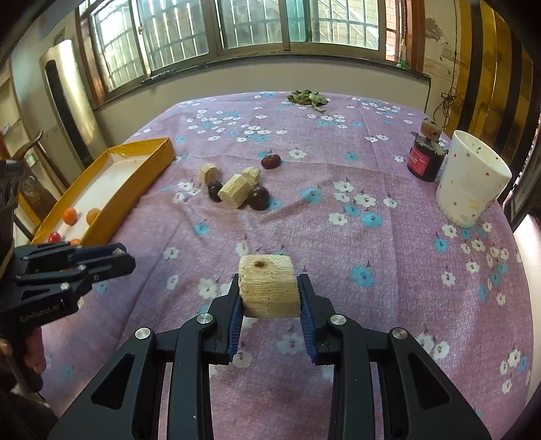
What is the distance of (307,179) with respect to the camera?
265 mm

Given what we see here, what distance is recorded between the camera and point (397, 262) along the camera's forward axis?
17.6 centimetres

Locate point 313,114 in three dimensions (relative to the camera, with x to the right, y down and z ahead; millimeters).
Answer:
(101, -251, 415)

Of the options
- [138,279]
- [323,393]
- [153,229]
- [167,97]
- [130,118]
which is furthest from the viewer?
[130,118]

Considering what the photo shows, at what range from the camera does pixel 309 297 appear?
9.1 centimetres

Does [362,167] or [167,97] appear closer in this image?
[362,167]

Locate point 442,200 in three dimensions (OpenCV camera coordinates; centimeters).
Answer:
(23.3, -3.4, 20.5)

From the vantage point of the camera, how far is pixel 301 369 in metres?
0.13

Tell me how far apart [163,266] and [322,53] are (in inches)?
52.71

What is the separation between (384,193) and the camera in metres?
0.24

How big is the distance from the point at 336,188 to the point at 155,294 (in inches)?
9.57

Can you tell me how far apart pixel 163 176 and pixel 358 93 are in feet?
3.95

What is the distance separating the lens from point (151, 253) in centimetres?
21.2

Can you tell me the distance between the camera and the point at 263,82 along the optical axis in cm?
105.2

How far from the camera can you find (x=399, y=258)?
179 mm

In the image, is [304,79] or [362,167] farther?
[304,79]

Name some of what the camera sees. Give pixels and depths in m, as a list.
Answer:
- bigger pale sugarcane chunk (269, 287): 0.091 m

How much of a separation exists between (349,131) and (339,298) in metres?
0.33
